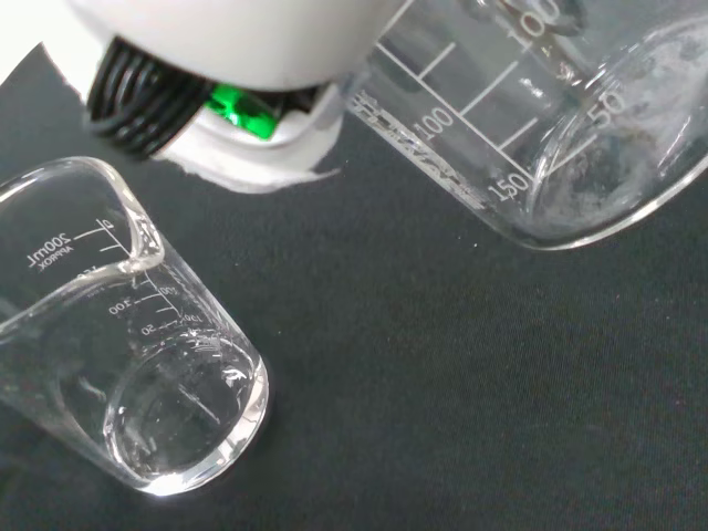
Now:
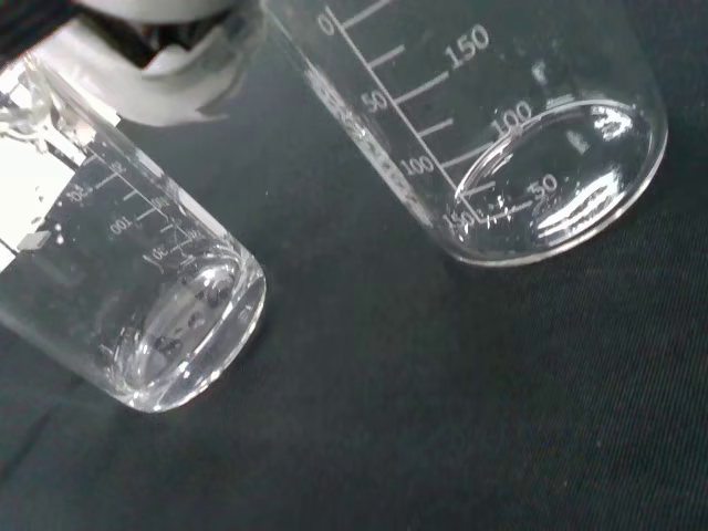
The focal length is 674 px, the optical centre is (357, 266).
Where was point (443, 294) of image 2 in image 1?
[461, 423]
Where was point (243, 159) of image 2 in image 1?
[195, 212]
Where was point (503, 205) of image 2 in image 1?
moved
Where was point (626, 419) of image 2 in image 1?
out of view
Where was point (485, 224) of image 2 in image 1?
moved
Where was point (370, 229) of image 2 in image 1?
[371, 337]
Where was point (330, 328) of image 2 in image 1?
[351, 435]
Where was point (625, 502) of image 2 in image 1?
out of view
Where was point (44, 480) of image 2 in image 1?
out of view
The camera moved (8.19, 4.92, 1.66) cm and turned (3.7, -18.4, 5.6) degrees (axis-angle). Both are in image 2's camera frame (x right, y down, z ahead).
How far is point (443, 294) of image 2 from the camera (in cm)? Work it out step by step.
Match in image 1: (461, 423)
Lens distortion: small
Corrected for the turn = (461, 423) rotated by (-3.7, 18.4, -5.6) degrees = (727, 467)
Parallax in x = 727 - 443 = 284 px
Pixels from centre = 727 - 357 = 370 px
Depth = (focal length * move right - pixels from centre * move ahead) / parallax = (674 * 8.19 - 370 * 1.66) / 284 = (5520.06 - 614.2) / 284 = 4905.86 / 284 = 17.3 cm
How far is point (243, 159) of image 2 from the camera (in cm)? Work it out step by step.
Match in image 1: (195, 212)
Lens distortion: small
Corrected for the turn = (195, 212) rotated by (-3.7, 18.4, -5.6) degrees = (412, 262)
Parallax in x = 412 - 243 = 169 px
Pixels from centre = 412 - 357 = 55 px
Depth = (focal length * move right - pixels from centre * move ahead) / parallax = (674 * 8.19 - 55 * 1.66) / 169 = (5520.06 - 91.3) / 169 = 5428.76 / 169 = 32.1 cm
